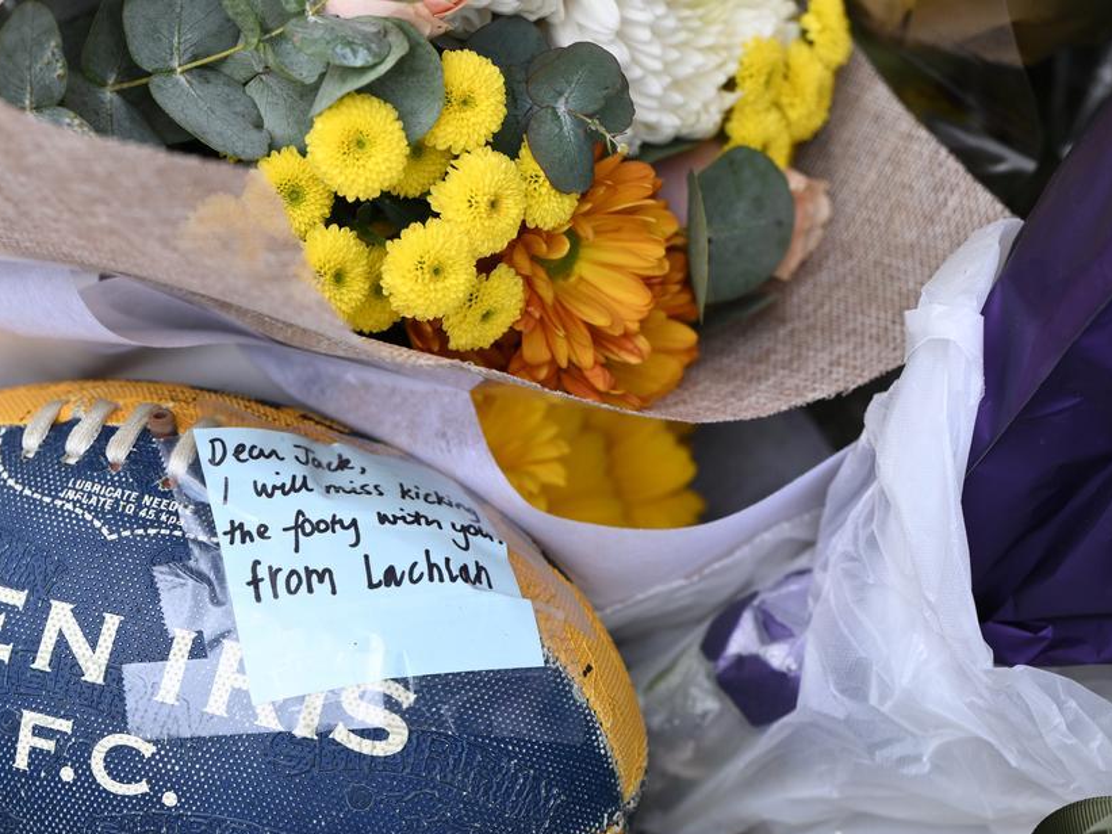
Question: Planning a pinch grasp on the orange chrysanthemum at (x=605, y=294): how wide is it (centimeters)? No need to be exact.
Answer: I'd estimate 7 centimeters.

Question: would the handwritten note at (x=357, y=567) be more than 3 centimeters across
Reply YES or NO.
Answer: YES

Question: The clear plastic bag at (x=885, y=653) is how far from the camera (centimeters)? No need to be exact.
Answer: Estimated at 52 centimeters.

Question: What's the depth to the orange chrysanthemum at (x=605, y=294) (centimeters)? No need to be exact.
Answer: I'd say 50 centimeters.

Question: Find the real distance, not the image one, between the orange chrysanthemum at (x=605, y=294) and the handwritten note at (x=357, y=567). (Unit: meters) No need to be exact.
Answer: It's about 0.10 meters.

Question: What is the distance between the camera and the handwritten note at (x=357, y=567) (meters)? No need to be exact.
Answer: About 0.48 meters from the camera.

